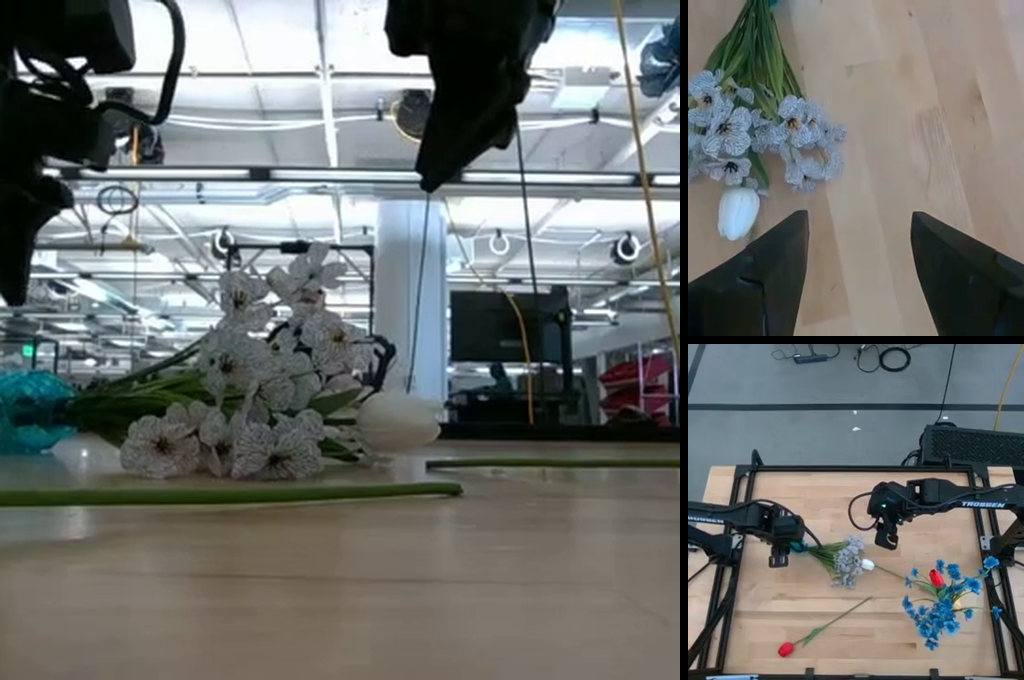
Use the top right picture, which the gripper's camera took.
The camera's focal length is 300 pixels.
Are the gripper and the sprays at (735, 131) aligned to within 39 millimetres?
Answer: no
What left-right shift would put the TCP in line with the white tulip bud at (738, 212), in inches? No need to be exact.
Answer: left: 4
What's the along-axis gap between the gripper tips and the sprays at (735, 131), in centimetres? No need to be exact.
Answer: 13
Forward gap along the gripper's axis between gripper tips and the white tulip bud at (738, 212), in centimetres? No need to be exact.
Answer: 13
